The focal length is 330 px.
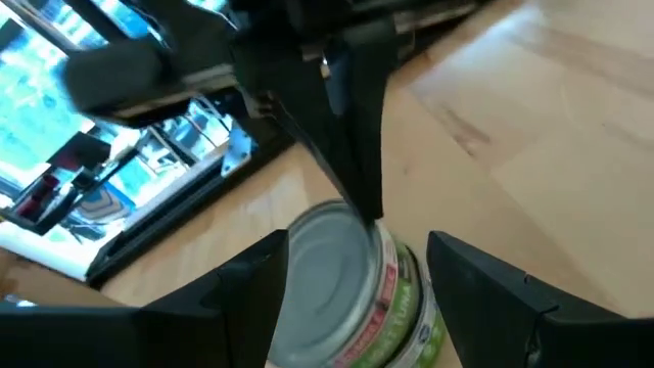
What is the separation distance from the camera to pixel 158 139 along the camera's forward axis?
1.969 m

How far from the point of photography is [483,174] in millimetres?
222

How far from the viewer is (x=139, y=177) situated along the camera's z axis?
2.862 m

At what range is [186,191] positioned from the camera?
1.601ft

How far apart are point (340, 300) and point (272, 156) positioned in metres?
0.302

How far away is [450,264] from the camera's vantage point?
8.6cm

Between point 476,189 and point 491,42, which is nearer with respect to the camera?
point 476,189

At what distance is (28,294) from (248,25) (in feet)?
0.684

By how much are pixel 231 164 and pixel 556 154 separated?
0.358 metres

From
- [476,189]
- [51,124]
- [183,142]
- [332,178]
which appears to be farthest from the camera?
[51,124]

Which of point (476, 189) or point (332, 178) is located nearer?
point (332, 178)

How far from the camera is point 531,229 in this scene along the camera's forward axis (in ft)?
0.592

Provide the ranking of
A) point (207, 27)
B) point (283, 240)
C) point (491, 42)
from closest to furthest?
point (283, 240)
point (207, 27)
point (491, 42)

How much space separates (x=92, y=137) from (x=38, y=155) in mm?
1727

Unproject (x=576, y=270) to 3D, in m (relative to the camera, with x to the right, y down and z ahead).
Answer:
(0.118, 0.040, 0.156)

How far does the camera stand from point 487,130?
0.798 feet

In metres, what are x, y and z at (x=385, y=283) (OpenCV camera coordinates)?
(0.024, 0.041, 0.141)

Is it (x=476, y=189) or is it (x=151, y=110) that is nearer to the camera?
(x=151, y=110)

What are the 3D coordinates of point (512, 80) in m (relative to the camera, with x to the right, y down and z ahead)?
(0.144, -0.084, 0.258)

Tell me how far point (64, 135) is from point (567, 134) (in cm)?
386.8

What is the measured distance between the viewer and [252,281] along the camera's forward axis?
7.0 centimetres

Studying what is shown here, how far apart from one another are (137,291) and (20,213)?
226.9 cm

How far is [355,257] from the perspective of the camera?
153 millimetres
